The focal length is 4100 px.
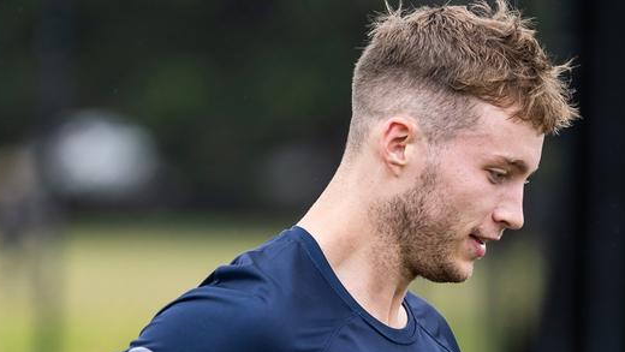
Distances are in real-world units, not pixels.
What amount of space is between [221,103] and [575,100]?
8.95 meters

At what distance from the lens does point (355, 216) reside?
6742 mm

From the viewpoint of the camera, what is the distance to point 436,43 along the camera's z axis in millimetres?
6792

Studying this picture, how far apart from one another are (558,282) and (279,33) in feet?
22.8

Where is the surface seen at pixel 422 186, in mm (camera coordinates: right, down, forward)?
(179, 18, 6658)

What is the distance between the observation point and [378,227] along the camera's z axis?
673 centimetres

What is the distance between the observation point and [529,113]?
22.1 ft

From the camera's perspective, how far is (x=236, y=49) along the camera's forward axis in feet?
100

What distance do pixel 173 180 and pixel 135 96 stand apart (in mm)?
2083

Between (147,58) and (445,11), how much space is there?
25525mm

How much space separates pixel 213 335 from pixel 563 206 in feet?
55.7

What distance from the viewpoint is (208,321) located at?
6273 millimetres

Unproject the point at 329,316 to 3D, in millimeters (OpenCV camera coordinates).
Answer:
(28, 224, 6527)

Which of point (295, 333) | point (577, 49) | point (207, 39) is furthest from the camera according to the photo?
point (207, 39)

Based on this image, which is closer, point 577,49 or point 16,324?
point 577,49

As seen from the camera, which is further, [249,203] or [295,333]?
[249,203]

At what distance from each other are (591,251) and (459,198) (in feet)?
54.6

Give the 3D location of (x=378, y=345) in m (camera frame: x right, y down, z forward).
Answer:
(0.11, 0.28, 6.68)

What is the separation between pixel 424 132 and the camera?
6.68 meters

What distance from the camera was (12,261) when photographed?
34.1 metres

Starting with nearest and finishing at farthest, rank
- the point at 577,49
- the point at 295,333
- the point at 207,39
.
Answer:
the point at 295,333 → the point at 577,49 → the point at 207,39

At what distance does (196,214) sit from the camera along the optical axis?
112 ft

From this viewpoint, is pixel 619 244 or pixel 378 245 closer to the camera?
pixel 378 245
